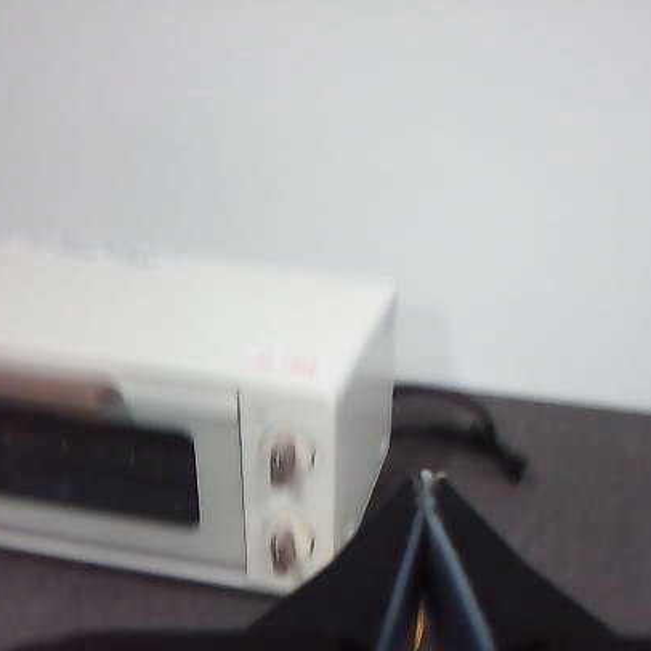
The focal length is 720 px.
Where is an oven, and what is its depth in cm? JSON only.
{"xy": [148, 412], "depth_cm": 47.8}
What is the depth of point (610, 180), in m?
0.77
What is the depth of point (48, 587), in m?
0.55
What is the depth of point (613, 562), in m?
0.63
